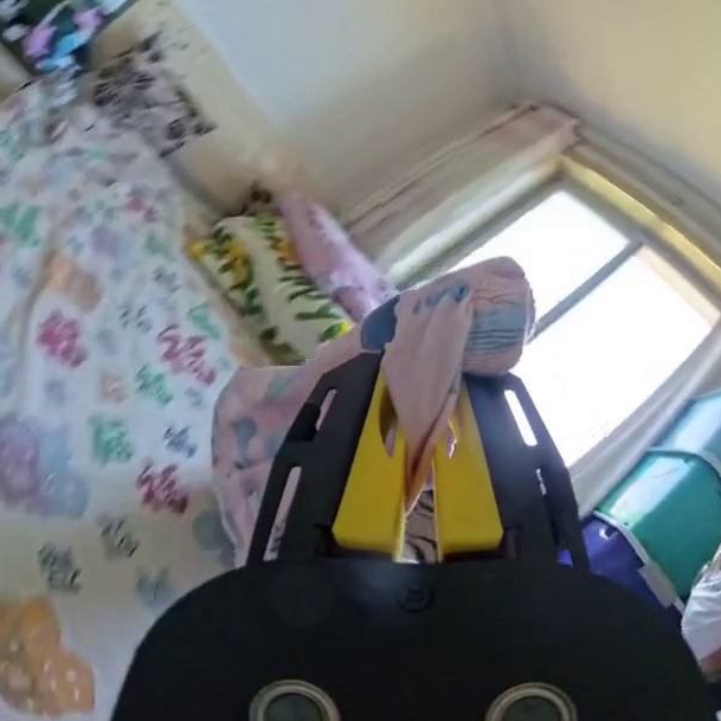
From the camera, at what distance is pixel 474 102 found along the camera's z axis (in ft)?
6.537

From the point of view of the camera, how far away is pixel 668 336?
4.201 ft

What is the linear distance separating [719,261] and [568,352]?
1062 millimetres

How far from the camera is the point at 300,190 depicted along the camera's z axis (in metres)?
2.051

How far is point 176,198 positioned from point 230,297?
25.92 inches

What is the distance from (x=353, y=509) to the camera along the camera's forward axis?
71 mm

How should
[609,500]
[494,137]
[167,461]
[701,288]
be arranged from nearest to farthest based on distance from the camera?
[167,461] < [609,500] < [701,288] < [494,137]

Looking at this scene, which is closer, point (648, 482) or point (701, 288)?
point (648, 482)

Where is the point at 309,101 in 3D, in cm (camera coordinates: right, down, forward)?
(-38.4, -156.2, 166.5)

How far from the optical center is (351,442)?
85 millimetres

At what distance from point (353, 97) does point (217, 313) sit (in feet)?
5.411

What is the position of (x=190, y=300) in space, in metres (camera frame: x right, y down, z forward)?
(-0.598, -0.196, 1.081)

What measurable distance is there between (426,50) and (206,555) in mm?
2720

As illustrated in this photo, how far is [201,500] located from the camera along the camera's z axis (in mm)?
633

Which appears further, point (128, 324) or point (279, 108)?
point (279, 108)

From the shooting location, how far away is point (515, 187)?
181.9 cm

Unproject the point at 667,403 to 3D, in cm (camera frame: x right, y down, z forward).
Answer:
(120.7, 20.2, 95.2)

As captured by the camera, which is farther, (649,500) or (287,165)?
(287,165)

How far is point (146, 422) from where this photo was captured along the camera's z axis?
0.636 metres

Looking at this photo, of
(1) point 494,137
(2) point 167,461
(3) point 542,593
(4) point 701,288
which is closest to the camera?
(3) point 542,593

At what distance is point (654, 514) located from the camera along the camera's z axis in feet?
1.951

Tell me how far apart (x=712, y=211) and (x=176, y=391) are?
8.659 ft

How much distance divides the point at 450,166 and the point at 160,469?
2187 millimetres
